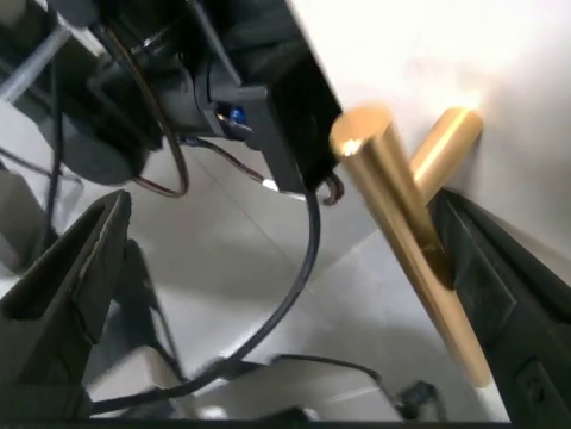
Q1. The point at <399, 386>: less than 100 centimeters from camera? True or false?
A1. True

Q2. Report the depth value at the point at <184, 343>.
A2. Approximately 89.6 centimeters

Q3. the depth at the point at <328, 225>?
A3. Approximately 83.0 centimeters

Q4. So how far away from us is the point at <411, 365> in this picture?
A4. Approximately 71.9 centimeters

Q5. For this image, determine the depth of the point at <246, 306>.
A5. Approximately 89.6 centimeters

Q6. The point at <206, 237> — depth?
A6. Approximately 72.5 centimeters

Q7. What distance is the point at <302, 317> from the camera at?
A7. Approximately 88.3 centimeters

